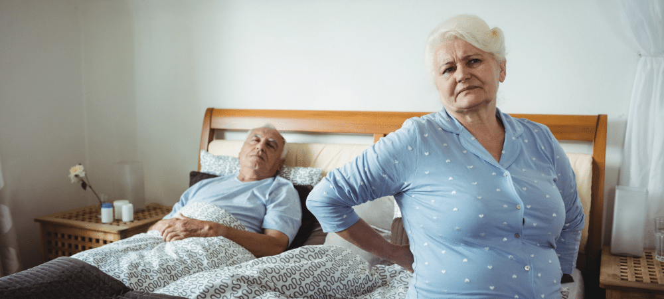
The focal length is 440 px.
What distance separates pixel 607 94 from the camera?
2.07 m

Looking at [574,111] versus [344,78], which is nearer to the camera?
[574,111]

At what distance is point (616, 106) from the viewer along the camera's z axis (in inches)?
81.4

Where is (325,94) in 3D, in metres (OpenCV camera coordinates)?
(-0.04, -0.33, 2.62)

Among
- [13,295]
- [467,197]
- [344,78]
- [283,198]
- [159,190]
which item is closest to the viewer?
[467,197]

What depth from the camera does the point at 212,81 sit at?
2896mm

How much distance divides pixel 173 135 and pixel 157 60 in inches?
20.4

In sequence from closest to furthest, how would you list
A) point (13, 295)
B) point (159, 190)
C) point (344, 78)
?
point (13, 295) < point (344, 78) < point (159, 190)

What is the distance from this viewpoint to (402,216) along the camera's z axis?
3.65 feet

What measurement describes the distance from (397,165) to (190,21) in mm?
2337

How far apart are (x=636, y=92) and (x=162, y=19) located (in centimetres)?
274

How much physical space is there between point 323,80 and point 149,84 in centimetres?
128

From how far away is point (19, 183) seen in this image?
8.78ft

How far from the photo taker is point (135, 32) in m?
3.04

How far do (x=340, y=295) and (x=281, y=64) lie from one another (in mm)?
1624

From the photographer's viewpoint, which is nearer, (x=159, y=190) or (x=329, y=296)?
(x=329, y=296)

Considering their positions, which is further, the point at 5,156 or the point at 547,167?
the point at 5,156

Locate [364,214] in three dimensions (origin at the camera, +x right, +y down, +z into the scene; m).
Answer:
(0.15, 0.31, 2.11)

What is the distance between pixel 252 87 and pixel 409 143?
1.95 metres

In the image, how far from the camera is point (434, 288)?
101cm

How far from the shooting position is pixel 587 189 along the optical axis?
2.00m

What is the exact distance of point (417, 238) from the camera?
105 centimetres

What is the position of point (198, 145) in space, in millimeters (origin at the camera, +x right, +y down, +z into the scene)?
(-892, -24, 2975)
